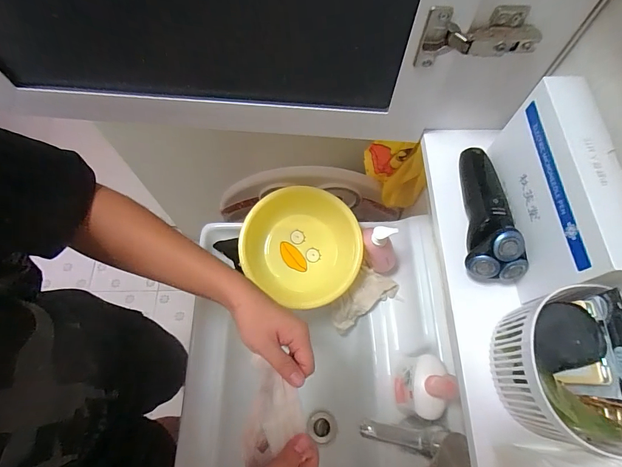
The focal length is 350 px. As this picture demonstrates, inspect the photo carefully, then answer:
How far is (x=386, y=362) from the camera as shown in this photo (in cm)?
68.4

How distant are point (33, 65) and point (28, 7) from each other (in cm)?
7.4

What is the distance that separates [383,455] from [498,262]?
509 millimetres

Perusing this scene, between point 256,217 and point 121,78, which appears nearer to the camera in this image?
point 121,78

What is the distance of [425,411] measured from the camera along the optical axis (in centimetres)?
53.3

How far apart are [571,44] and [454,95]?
0.110 metres

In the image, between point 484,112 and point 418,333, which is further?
point 418,333

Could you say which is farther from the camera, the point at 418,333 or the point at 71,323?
the point at 418,333

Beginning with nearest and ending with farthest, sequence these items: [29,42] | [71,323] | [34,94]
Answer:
[29,42]
[34,94]
[71,323]

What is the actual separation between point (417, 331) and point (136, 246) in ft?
1.688

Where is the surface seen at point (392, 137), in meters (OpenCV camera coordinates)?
(0.106, -0.124, 0.449)

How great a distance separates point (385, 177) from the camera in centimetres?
77.8

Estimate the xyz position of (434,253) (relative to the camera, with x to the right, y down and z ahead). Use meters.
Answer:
(0.249, 0.040, 0.698)

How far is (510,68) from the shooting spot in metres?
0.360

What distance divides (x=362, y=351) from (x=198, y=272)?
1.447 ft

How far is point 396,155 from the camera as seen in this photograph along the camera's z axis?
71.6 centimetres

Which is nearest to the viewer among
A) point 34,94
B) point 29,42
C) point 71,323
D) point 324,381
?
point 29,42

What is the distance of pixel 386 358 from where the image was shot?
0.685 m

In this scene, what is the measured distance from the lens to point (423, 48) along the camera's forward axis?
334mm

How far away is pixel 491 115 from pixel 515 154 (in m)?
0.079

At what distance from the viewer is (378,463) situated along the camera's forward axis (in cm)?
65.4

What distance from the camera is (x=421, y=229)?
0.712 meters

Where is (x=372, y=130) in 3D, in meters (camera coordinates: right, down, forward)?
(0.079, -0.130, 0.441)
